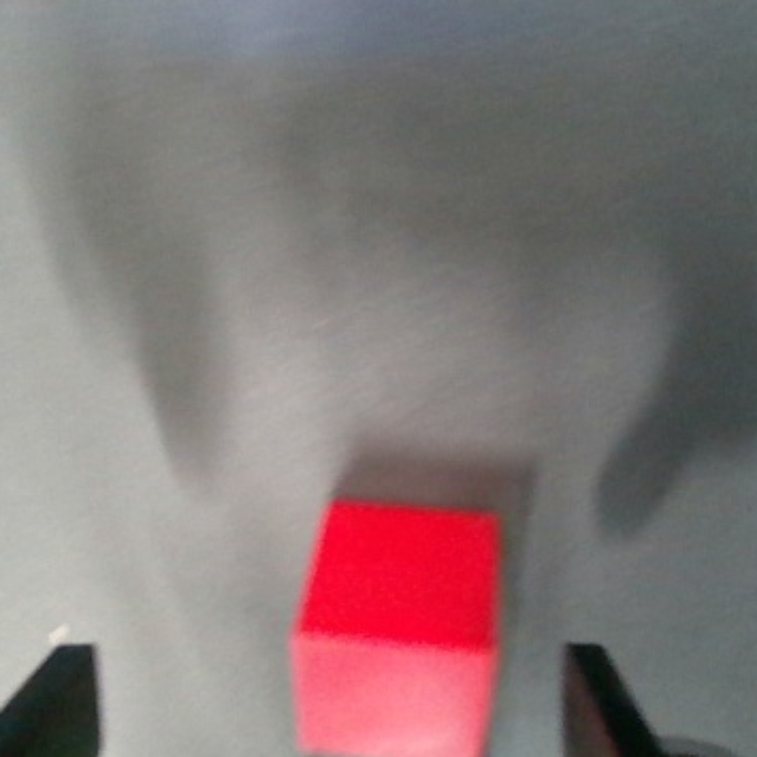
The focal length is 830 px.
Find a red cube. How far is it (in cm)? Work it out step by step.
Location: (397, 623)
Opposite edges: (295, 625), (495, 642)
Apparent span = sqrt((495 - 295)**2 + (642 - 625)**2) = 201 px
Physical span ~ 3.4 cm
Depth = focal length * physical span / apparent span = 830 * 3.4 / 201 = 14.0 cm
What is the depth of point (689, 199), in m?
0.127
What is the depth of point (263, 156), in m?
0.131
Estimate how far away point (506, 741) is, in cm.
20.2
